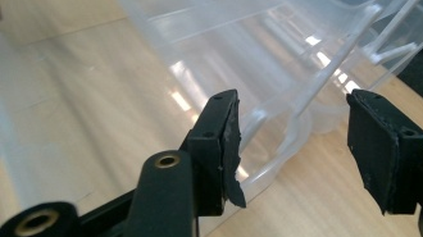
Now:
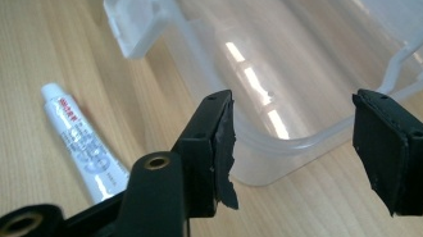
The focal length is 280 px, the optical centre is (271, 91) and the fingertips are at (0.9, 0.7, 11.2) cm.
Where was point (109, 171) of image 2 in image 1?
out of view
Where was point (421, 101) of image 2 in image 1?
[314, 151]
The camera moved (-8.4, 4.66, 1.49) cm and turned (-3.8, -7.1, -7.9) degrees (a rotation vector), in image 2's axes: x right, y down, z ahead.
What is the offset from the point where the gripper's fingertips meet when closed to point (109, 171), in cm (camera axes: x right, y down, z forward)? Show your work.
In image 1: out of view, so can't triangulate
Estimated depth ≈ 19.8 cm
Right of the camera = (x − centre x) × depth ÷ focal length = (109 − 271) × 19.8 ÷ 280 = -11.5 cm
Down from the camera = (y − centre y) × depth ÷ focal length = (171 − 91) × 19.8 ÷ 280 = 5.7 cm
From the fingertips = (right, down, depth) − fingertips = (-11.5, 5.7, 19.8) − (0.9, 0.7, 11.2) = (-12.4, 5.0, 8.6) cm
Between the fingers? no
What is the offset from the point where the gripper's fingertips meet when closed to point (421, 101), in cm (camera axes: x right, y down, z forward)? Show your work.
In image 1: (314, 151)
Lens distortion: small
With the camera's turn undone = (314, 151) rotated by (3.8, 7.1, 7.9) degrees = (342, 141)
Shift in x = 342 − 421 = -79 px
Pixels from centre = 342 − 271 = 71 px
Depth = (focal length × move right − pixels from centre × move ahead) ÷ shift = (280 × (-8.4) − 71 × 1.49) ÷ (-79) = (-2352 − 105.79) ÷ (-79) = -2457.79 ÷ (-79) = 31.1 cm
Right of the camera ≈ 16.8 cm
Down from the camera ≈ 1.2 cm
From the fingertips = (right, down, depth) − fingertips = (16.8, 1.2, 31.1) − (0.9, 0.7, 11.2) = (15.9, 0.5, 19.9) cm
Between the fingers? no
